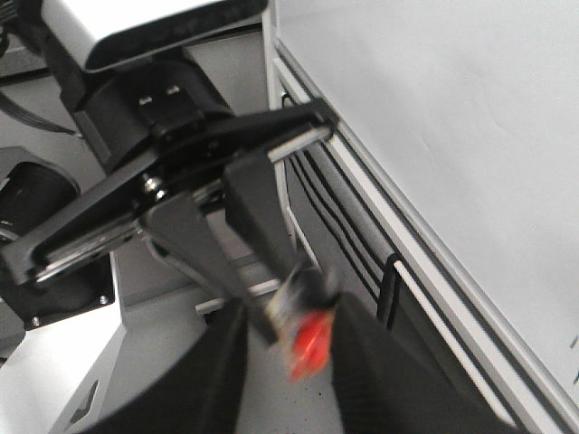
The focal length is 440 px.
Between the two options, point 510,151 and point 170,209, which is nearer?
point 170,209

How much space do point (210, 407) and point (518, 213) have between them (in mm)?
291

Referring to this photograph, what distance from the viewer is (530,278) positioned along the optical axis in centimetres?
31.2

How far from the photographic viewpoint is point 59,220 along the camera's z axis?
0.173 meters

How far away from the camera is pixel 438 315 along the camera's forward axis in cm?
46.8

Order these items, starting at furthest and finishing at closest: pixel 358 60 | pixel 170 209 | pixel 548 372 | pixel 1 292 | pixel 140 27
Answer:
pixel 358 60
pixel 1 292
pixel 548 372
pixel 170 209
pixel 140 27

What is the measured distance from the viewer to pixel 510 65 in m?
0.276

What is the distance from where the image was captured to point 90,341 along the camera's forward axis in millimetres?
449

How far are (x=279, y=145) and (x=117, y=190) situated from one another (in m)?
0.075

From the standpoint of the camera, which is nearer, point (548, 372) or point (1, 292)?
point (548, 372)

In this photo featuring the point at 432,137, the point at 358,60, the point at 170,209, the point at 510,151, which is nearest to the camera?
the point at 170,209

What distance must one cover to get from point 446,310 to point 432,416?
1.286 feet

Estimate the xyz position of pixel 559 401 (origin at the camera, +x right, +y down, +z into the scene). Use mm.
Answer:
(190, 138, 317)

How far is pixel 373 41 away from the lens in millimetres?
432

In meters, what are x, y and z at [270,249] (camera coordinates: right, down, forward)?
(-0.009, 0.017, 0.180)

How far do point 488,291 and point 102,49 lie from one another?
1.093 feet

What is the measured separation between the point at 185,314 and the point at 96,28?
123.4 centimetres

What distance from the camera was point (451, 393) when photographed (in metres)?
0.070

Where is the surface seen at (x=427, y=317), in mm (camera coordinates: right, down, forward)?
(155, 128, 515)

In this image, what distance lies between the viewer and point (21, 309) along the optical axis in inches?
17.08

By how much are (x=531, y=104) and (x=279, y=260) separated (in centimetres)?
19.3

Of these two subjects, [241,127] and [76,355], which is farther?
[76,355]

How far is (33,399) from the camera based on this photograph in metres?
0.421
